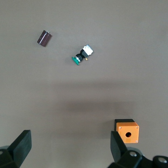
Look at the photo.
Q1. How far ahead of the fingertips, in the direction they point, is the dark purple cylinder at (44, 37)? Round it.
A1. 13 in

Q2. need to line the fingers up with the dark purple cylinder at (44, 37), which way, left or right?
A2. left

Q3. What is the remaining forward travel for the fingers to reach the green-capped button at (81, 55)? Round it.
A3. 14 in

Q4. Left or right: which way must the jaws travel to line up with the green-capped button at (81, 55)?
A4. right

